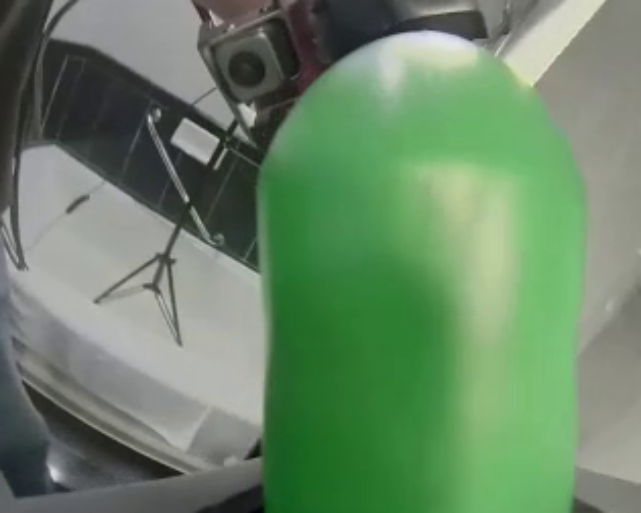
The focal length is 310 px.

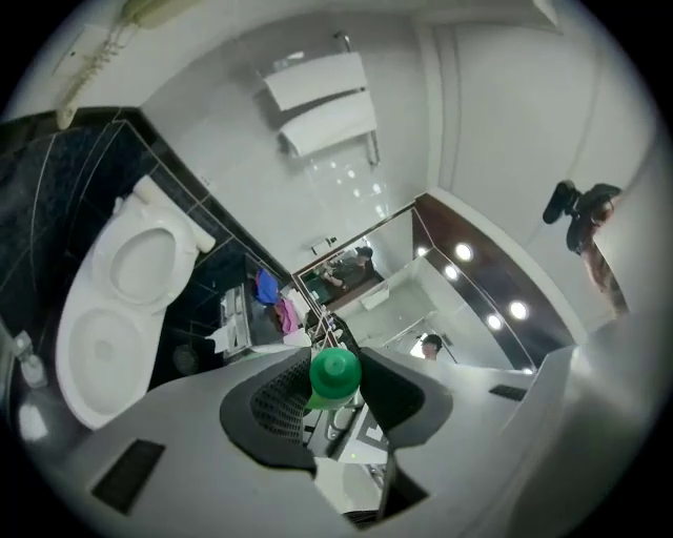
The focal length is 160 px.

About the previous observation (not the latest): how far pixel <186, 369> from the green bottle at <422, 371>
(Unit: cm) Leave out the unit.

122.7

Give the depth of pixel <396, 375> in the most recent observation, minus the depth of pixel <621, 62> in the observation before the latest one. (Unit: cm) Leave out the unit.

-29.7

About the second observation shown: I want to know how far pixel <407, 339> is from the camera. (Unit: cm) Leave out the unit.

212.6

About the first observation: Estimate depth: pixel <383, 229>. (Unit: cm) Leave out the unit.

5.0

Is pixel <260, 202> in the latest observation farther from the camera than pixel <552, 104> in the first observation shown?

yep

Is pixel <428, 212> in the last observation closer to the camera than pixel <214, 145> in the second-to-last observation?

yep

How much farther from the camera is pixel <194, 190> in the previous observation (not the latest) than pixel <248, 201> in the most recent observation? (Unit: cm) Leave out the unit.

76.0

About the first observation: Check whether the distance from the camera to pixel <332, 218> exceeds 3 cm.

yep

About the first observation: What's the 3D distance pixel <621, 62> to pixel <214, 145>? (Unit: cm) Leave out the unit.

139.0

